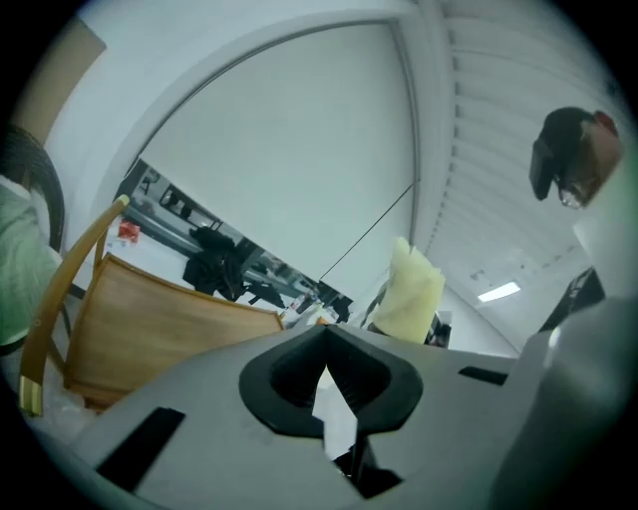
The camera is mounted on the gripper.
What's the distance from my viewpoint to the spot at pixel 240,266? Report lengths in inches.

Around 39.3 inches

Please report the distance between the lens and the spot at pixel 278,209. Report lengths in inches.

Around 35.8 inches

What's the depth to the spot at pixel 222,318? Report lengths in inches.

Around 15.6 inches

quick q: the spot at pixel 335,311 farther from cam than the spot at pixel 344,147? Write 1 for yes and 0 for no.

1

